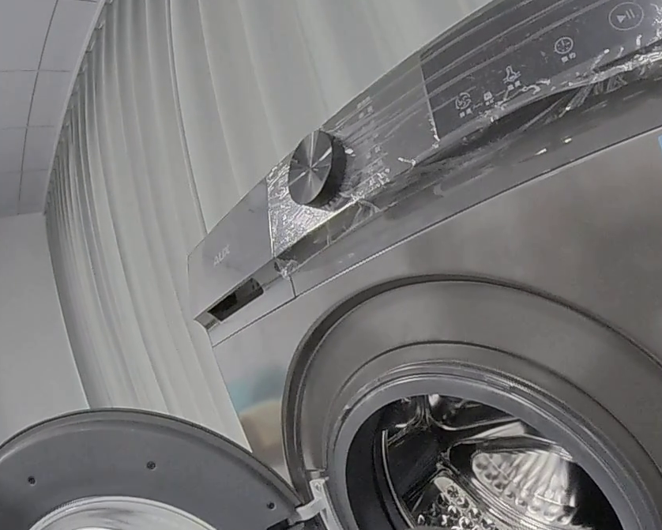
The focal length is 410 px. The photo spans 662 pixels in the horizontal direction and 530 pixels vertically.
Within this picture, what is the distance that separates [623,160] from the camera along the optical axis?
6.97 inches

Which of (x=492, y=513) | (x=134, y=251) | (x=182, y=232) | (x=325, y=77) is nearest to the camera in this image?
(x=492, y=513)

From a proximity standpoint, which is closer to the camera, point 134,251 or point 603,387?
point 603,387

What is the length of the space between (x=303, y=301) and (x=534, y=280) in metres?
0.212

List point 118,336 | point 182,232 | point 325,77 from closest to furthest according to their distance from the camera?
point 325,77 < point 182,232 < point 118,336

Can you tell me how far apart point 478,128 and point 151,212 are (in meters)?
1.683

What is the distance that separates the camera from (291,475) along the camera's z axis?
449mm

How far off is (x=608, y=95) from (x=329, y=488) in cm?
44.3

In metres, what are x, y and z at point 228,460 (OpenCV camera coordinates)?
(-0.116, 0.196, 0.409)

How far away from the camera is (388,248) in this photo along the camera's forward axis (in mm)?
298

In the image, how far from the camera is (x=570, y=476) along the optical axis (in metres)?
0.489

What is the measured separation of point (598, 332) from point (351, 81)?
82.9cm

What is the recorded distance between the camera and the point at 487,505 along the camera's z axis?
584 mm

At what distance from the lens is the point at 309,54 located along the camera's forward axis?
3.218ft

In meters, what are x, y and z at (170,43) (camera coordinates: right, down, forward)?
(-0.645, -0.839, 1.540)

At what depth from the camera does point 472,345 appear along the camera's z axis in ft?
0.881

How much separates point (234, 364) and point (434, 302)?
0.989 ft

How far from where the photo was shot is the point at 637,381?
18.2cm

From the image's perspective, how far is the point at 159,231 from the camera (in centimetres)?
165.5

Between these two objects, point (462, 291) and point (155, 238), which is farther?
point (155, 238)

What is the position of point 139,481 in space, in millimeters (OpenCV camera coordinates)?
(-206, 204, 383)

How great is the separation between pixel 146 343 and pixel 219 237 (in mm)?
1691

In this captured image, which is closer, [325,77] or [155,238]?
[325,77]
